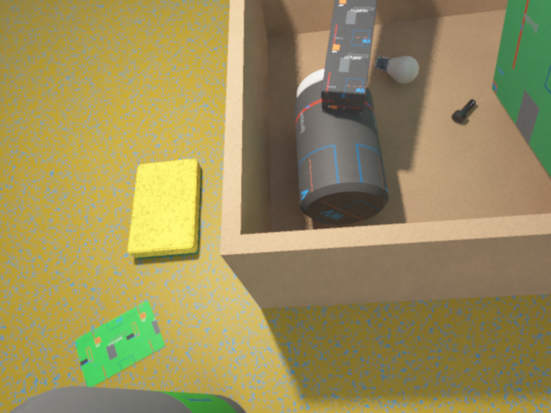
[INFO] range to the jar at <337, 159>: 15 in
[INFO] depth to the bulb at <399, 68>: 19 in
[INFO] nearer the camera, the spot at <12, 157> or the sponge at <166, 210>: The sponge at <166, 210>
